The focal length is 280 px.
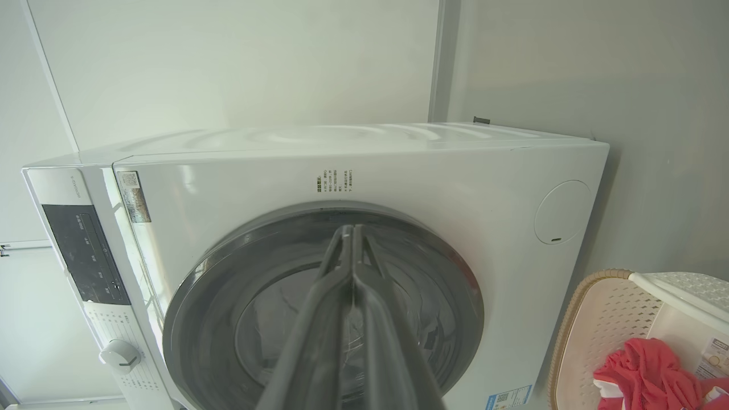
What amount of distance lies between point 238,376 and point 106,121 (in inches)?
36.08

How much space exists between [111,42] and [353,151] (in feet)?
3.023

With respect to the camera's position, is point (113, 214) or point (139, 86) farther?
point (139, 86)

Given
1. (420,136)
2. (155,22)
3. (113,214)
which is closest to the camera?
(113,214)

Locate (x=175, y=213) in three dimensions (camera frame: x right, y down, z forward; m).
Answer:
(-0.245, -0.019, 0.366)

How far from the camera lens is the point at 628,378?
38.3 centimetres

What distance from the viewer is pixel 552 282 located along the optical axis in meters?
0.521

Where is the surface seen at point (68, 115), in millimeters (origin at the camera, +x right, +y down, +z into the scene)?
(-912, -347, 836)

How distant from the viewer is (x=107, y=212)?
0.374m

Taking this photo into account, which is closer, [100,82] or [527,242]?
[527,242]

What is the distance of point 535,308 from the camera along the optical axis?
1.766 ft

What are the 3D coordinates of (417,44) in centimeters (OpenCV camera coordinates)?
(17.2, -59.0, 90.2)

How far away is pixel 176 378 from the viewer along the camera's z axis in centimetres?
42.6

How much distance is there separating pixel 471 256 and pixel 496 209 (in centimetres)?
8.5

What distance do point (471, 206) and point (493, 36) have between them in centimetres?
62.6

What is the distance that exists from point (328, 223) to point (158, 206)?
21.8 cm

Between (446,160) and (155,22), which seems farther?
(155,22)

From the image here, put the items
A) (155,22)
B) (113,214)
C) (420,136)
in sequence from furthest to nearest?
(155,22) → (420,136) → (113,214)

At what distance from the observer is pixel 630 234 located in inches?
17.42

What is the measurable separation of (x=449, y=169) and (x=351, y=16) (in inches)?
28.14

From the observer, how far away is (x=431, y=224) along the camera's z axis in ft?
1.413

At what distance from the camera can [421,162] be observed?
1.306ft

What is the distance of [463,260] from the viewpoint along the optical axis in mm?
434
